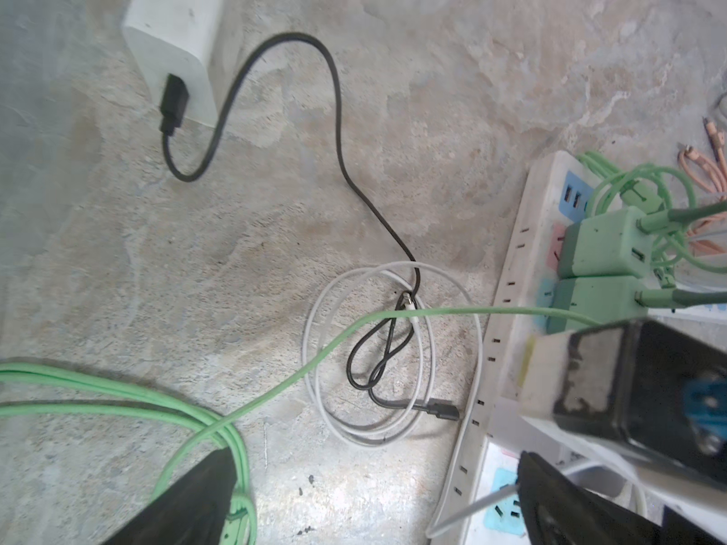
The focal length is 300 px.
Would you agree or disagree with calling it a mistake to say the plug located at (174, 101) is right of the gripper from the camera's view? agree
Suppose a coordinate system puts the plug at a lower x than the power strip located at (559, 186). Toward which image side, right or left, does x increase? right
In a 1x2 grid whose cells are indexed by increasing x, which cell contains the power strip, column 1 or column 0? column 1
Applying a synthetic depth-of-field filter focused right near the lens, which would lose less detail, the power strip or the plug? the plug
